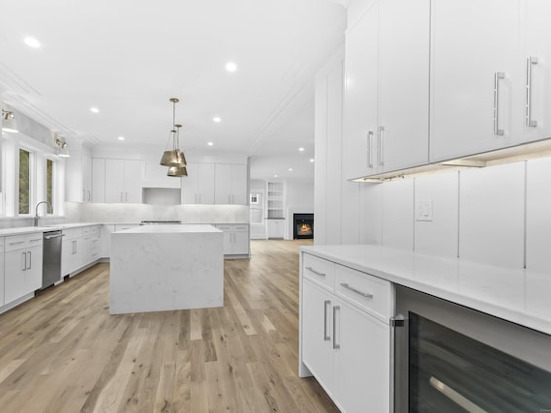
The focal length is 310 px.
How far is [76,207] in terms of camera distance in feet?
21.8

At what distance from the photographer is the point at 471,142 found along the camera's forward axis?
126 centimetres

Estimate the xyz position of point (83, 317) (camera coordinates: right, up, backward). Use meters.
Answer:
(-2.05, -1.19, -3.25)

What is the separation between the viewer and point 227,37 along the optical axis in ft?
8.98

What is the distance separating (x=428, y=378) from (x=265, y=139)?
5684 millimetres

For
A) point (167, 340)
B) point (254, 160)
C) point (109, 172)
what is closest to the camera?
point (167, 340)

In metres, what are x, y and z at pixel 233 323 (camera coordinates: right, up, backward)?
(-0.43, -1.19, -3.15)

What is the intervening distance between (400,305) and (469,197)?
734 mm

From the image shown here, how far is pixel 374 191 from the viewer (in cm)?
229

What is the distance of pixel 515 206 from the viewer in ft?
4.46

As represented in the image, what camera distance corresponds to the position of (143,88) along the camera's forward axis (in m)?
3.80

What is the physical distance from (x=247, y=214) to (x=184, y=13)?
595 centimetres

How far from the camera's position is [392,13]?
1731mm

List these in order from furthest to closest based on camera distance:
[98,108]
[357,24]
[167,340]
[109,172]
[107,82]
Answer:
[109,172] → [98,108] → [107,82] → [167,340] → [357,24]

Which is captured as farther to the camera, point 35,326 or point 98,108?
point 98,108

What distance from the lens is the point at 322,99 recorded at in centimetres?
318

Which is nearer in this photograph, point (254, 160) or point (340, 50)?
point (340, 50)

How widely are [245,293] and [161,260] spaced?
4.40 ft

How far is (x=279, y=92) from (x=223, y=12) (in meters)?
1.63

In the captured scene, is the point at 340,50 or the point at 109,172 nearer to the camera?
the point at 340,50

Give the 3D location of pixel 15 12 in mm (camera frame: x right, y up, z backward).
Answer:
(-2008, 1506, -2332)

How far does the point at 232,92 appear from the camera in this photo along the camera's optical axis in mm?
3982

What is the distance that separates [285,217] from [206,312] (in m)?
9.70
